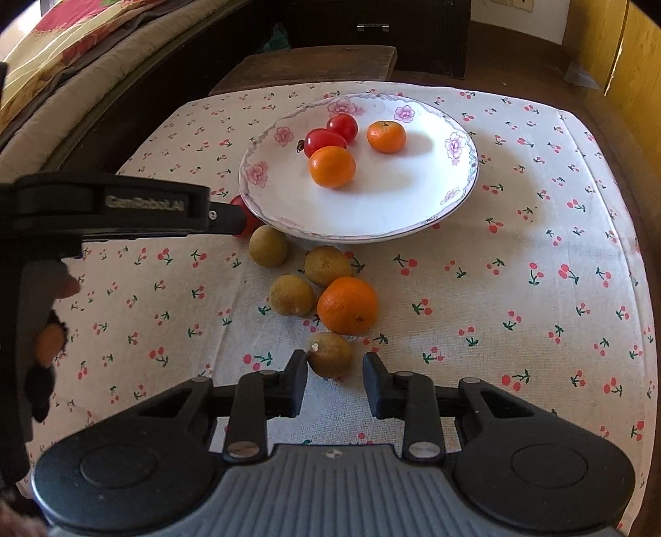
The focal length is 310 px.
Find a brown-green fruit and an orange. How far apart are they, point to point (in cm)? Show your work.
Brown-green fruit: pixel (331, 356), depth: about 16.0 cm
Orange: pixel (348, 305), depth: about 16.7 cm
Gap in the image plane: about 2.8 cm
Depth gap = 16.7 - 16.0 = 0.7 cm
Distance = sqrt(gap in the image plane^2 + depth gap^2) = sqrt(2.8^2 + 0.7^2) = 2.9 cm
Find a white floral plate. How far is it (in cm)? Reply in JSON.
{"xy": [372, 207], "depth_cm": 22.1}
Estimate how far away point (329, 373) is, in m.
0.16
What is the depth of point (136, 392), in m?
0.19
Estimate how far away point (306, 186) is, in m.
0.24
